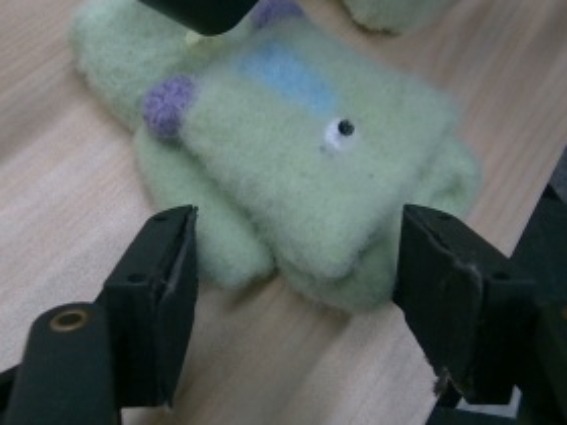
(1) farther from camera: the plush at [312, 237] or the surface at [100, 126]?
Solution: the surface at [100, 126]
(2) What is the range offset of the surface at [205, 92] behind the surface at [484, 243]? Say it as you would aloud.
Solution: twenty-nine millimetres
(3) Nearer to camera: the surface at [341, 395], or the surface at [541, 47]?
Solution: the surface at [341, 395]
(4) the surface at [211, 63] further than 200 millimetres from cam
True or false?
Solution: false
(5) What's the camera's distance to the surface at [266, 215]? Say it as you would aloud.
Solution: one hundred millimetres
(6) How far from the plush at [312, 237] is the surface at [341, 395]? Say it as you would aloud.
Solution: forty-three millimetres
